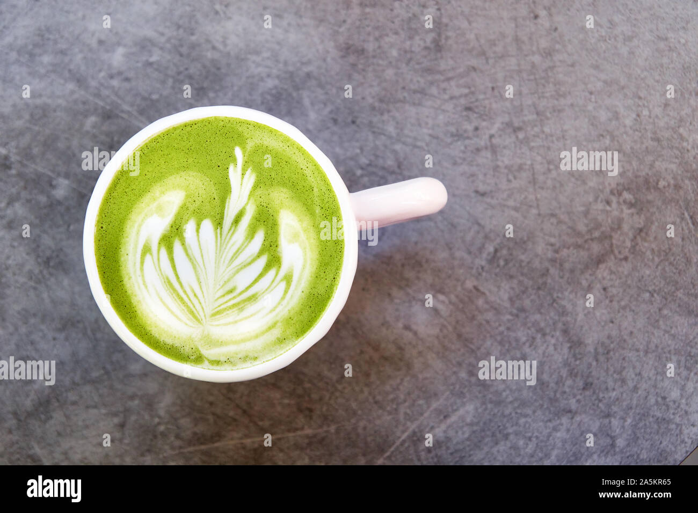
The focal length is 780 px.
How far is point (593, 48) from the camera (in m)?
0.355
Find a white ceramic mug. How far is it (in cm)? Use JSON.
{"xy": [350, 206], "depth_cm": 27.5}
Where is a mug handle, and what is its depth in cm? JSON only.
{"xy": [398, 202], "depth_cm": 27.8}
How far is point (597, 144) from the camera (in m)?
0.354
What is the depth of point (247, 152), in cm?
27.5
